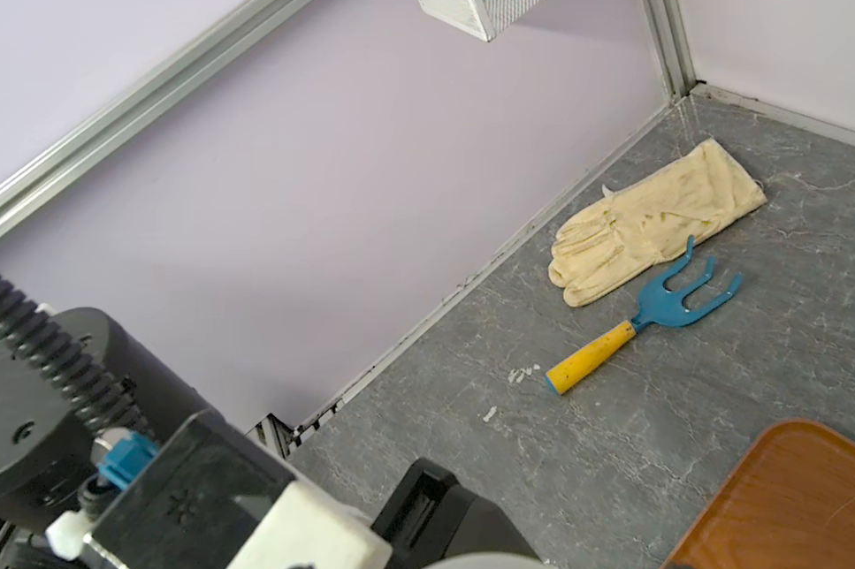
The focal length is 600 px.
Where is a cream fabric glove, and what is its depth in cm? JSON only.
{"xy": [632, 230], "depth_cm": 69.5}
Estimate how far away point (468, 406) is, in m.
0.654
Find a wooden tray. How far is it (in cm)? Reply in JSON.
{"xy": [815, 535], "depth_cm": 43.4}
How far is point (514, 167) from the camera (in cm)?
78.6
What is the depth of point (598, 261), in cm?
68.7
